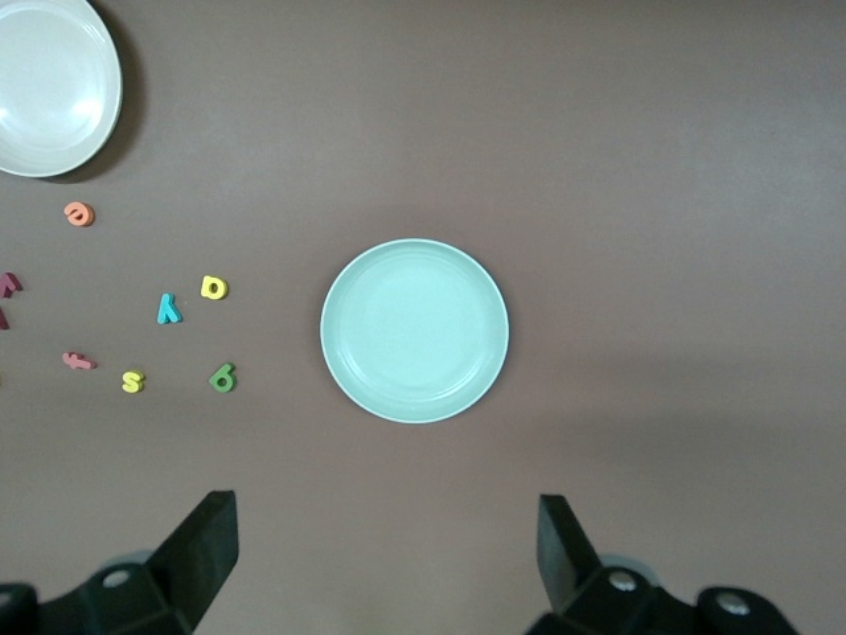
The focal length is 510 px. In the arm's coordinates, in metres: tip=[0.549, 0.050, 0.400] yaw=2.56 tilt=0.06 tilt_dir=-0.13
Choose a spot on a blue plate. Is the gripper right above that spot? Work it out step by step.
Blue plate: pixel (415, 316)
Going straight down, the gripper lands at: (432, 322)
Error right in the image: about -0.019 m
Error up in the image: about 0.007 m
Image right, in the arm's axes = (cos(yaw), sin(yaw)) = (cos(2.56), sin(2.56)) = (-0.836, 0.549)
Image up, in the arm's axes = (-sin(yaw), cos(yaw)) = (-0.549, -0.836)
Move = error right * image right + error up * image up = -0.019 * (-0.836, 0.549) + 0.007 * (-0.549, -0.836) = (0.012, -0.016) m
New position = tip + move = (0.549, 0.050) + (0.012, -0.016) = (0.561, 0.034) m
Distance to move = sqrt(0.012^2 + (-0.016)^2) = 0.02000 m
Lined up (within 0.02 m)? 0.02000 >= 0.02, so no
